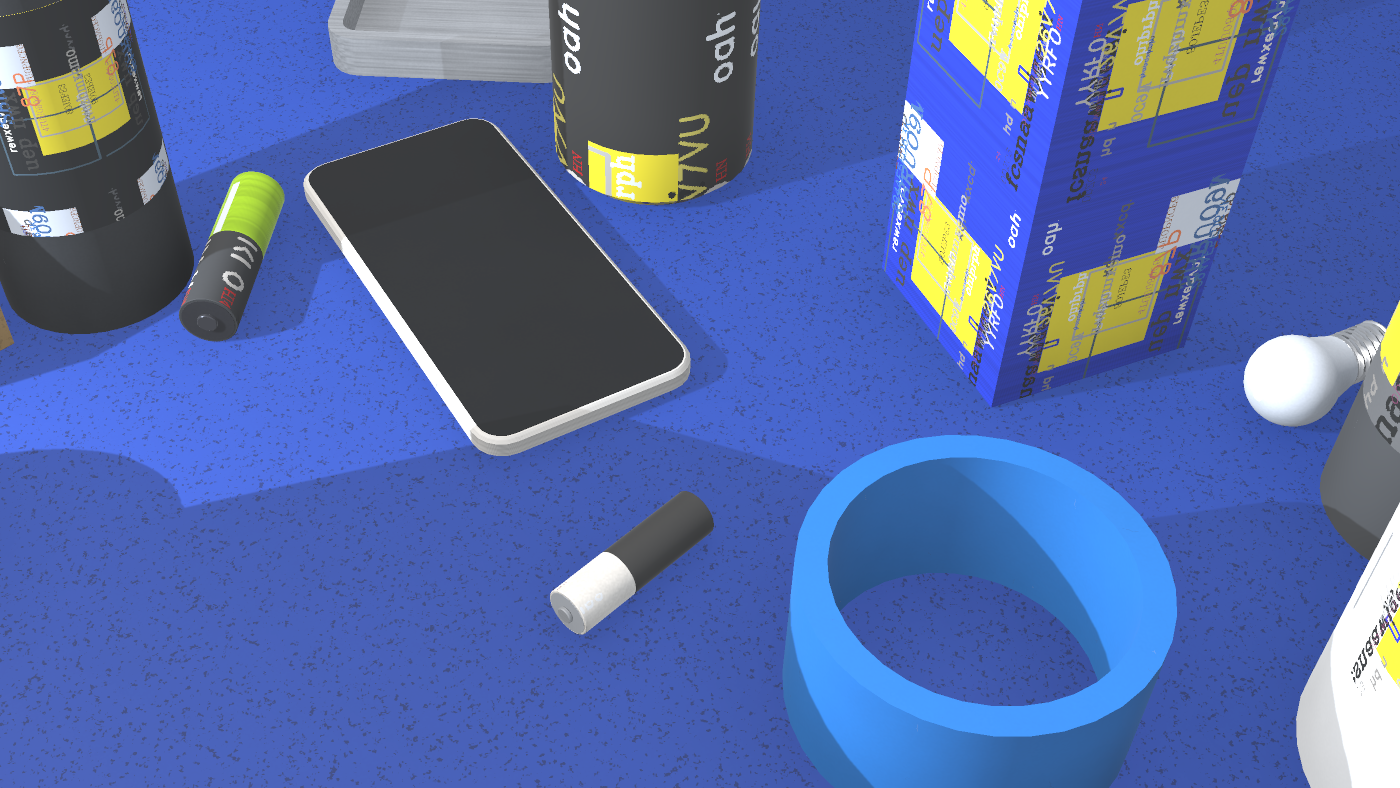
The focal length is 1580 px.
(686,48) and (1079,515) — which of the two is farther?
(686,48)

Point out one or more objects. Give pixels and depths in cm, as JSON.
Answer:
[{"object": "battery", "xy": [232, 257], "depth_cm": 50.4}]

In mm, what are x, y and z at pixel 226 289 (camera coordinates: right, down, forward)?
(-148, -33, 495)

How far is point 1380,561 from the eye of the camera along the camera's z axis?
365 millimetres

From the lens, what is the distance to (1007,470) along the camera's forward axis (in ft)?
1.348

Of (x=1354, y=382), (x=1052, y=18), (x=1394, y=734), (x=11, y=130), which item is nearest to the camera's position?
(x=1394, y=734)

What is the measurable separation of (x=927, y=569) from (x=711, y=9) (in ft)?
0.621

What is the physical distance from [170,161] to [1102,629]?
0.362 meters

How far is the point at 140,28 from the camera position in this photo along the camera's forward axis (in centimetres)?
62.7

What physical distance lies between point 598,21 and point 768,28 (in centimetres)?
15.2

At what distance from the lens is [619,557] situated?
427mm

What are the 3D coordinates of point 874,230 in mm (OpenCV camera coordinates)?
(61, -57, 550)

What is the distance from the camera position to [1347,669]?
378mm

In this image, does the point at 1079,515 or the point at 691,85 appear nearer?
the point at 1079,515

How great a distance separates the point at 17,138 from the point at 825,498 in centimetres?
25.1

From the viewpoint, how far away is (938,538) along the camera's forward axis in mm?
433

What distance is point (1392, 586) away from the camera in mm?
355

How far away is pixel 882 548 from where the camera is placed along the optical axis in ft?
1.406
